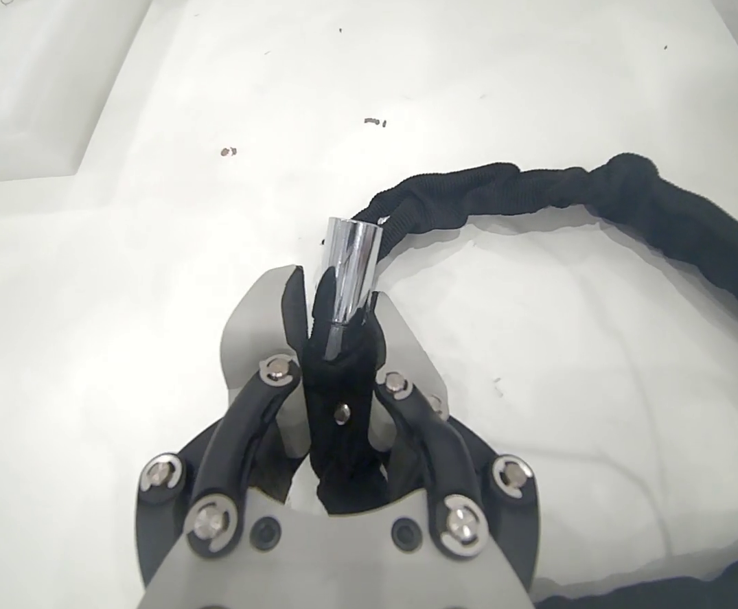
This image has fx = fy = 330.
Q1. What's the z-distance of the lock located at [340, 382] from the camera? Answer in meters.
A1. Around 0.111 m.

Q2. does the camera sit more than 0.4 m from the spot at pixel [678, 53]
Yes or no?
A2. No.

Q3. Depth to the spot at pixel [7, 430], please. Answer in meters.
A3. Around 0.130 m.

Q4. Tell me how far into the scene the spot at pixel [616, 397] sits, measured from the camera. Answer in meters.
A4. Around 0.122 m.

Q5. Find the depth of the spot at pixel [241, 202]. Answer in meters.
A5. Around 0.156 m.

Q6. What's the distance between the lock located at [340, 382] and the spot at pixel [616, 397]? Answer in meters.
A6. Around 0.100 m.

